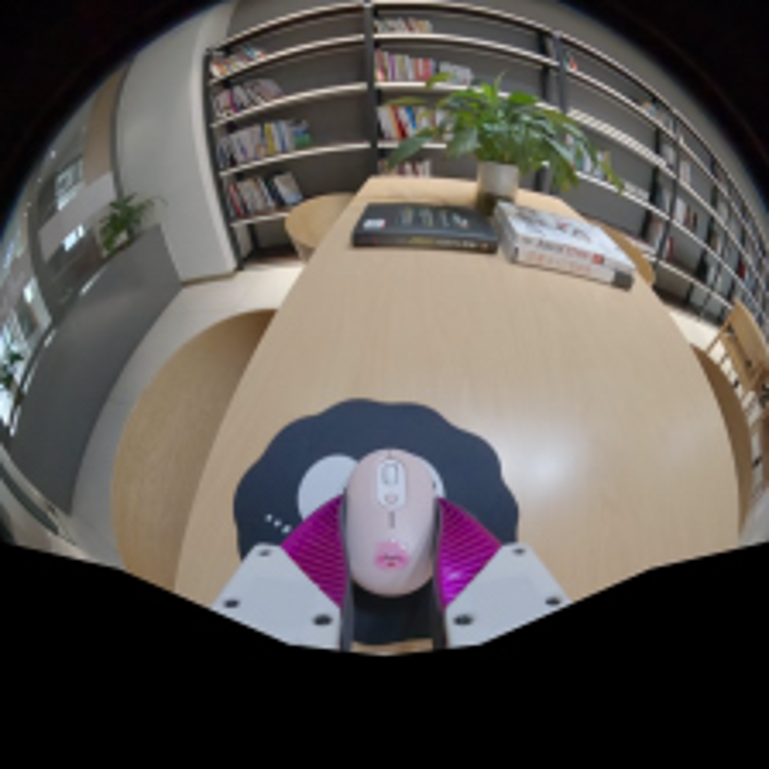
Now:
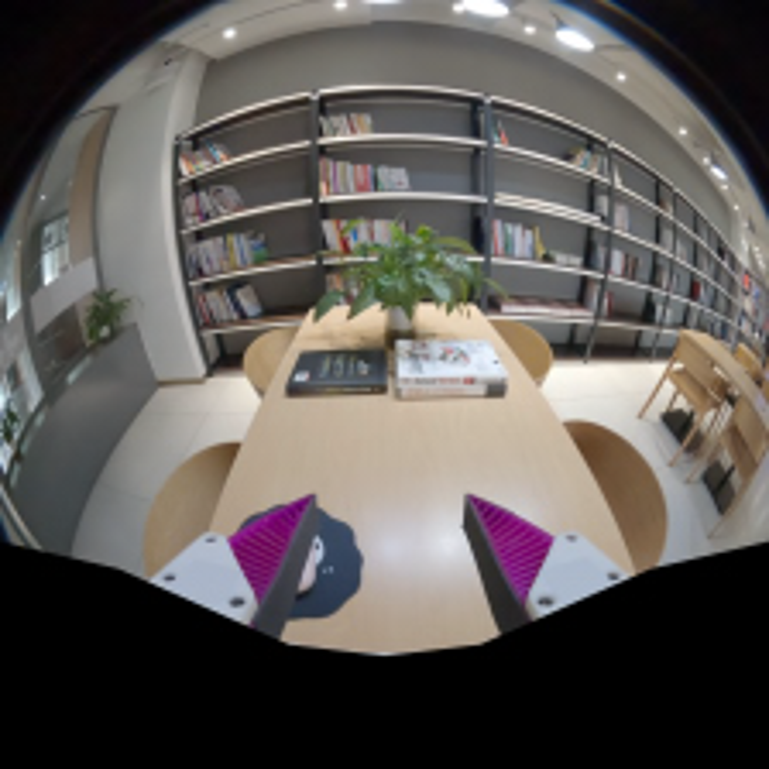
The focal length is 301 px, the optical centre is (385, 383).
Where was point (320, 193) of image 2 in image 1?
[376, 79]
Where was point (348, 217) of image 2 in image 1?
[406, 106]
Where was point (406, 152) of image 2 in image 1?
[471, 57]
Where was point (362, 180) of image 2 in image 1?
[422, 72]
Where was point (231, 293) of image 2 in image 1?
[268, 181]
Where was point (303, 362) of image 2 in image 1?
[374, 211]
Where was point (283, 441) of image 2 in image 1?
[350, 300]
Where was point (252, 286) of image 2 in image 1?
[292, 174]
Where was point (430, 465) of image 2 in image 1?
[582, 354]
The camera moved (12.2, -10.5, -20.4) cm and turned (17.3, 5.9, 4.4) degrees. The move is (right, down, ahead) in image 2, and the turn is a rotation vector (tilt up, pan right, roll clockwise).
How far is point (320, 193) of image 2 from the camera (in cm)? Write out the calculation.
In image 1: (376, 79)
Lens distortion: too large to triangulate
Estimated depth ≈ 163.8 cm
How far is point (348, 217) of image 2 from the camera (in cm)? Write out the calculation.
In image 1: (406, 106)
Lens distortion: too large to triangulate
Estimated depth ≈ 193.3 cm
